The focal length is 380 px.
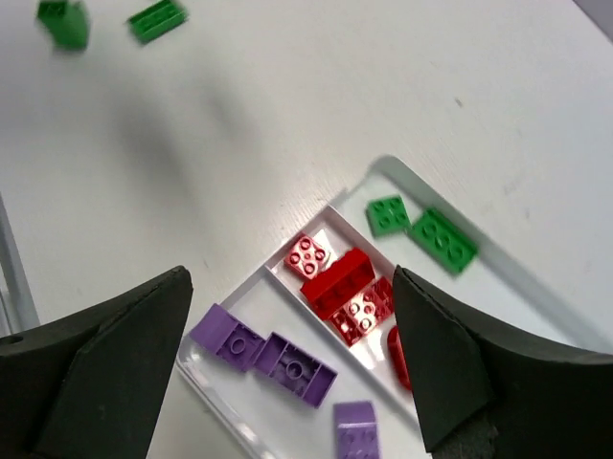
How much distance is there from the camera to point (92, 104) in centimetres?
40.8

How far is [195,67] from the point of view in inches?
16.77

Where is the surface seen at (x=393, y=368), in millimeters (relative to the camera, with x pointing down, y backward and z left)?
(117, -327, -76)

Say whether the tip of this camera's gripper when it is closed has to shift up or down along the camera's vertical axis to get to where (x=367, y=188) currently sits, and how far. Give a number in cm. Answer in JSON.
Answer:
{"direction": "up", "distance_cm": 6.4}

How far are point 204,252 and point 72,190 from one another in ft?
0.503

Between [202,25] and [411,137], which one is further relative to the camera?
[202,25]

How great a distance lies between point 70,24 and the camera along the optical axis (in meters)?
0.403

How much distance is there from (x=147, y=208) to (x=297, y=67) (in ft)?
0.757

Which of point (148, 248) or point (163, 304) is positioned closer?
point (163, 304)

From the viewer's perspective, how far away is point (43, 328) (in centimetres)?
8.6

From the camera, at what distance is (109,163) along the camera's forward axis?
38.6 centimetres

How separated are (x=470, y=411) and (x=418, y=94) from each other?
406mm

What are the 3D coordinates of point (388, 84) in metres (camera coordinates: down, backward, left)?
(-0.172, -0.426, -0.093)

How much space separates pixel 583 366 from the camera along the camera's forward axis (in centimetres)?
4.9

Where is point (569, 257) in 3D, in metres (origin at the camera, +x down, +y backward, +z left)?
(0.023, -0.369, -0.261)

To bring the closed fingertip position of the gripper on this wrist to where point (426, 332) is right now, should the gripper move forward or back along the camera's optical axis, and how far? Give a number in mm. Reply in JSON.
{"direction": "back", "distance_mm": 40}

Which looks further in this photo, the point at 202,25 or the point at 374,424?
the point at 202,25

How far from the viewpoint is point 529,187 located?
0.391 metres

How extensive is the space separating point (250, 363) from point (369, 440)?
4.37 inches

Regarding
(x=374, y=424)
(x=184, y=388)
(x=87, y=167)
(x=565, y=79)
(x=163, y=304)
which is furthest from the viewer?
(x=565, y=79)

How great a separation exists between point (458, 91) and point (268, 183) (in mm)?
243

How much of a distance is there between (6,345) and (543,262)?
41.5 cm

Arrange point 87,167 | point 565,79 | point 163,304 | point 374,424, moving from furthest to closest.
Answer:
point 565,79, point 87,167, point 374,424, point 163,304

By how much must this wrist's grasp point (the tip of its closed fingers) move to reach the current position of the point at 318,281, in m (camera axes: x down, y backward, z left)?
(0.023, -0.170, -0.016)

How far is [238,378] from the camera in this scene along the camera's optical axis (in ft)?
1.057

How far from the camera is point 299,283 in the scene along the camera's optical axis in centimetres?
34.8

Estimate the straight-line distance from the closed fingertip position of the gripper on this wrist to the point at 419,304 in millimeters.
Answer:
53
